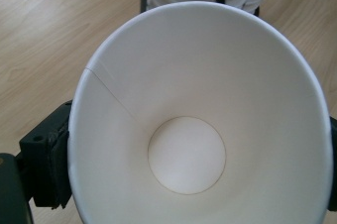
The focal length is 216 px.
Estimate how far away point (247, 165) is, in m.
0.11
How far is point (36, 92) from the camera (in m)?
0.22
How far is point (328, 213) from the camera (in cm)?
21.1
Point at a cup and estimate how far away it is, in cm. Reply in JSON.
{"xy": [197, 130], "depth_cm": 15.9}
